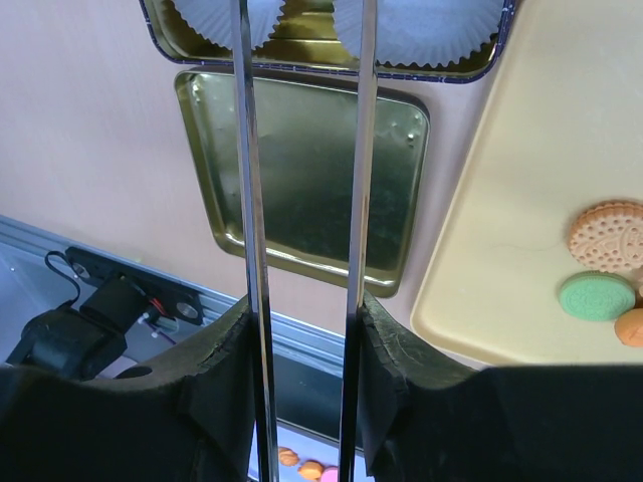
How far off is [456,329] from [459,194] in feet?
0.480

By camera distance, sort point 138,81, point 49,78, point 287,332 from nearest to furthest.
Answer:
1. point 138,81
2. point 49,78
3. point 287,332

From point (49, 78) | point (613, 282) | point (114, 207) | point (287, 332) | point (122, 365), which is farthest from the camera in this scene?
point (122, 365)

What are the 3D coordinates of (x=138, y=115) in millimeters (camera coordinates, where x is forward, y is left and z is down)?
(318, 149, -103)

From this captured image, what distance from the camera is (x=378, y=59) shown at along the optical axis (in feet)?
0.611

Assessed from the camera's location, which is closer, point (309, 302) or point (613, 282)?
point (613, 282)

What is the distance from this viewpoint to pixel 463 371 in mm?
72

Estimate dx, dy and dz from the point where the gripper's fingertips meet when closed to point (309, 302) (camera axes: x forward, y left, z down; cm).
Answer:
(26.1, 0.9, 4.1)

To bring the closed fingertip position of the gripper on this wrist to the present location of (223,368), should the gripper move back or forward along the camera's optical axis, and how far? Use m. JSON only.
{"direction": "back", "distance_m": 0.067}

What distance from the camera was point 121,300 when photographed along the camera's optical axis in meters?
0.479

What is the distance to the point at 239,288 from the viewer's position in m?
0.440

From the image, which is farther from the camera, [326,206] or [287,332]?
[287,332]

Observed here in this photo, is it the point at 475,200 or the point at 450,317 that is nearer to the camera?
the point at 475,200

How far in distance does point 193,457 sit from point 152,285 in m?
0.464

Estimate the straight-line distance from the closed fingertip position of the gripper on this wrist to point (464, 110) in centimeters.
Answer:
14.9

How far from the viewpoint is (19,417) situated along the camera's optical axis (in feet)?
0.107

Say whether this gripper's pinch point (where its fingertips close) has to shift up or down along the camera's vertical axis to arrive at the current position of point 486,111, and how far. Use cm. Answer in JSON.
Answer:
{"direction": "up", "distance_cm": 9.2}

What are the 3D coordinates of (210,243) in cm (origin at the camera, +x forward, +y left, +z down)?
(40.0, 11.4, 0.0)

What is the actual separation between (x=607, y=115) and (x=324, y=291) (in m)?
0.262

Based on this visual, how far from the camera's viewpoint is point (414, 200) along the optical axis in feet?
0.907

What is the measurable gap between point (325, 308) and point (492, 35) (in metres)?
0.296

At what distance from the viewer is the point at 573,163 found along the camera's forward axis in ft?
0.726

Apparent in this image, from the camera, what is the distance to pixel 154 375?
0.070 m

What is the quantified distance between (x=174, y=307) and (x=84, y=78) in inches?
11.60

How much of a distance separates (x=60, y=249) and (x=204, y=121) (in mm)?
367

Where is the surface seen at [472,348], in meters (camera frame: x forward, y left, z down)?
(0.358, -0.135, 0.095)

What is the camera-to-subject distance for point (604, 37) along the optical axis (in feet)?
0.588
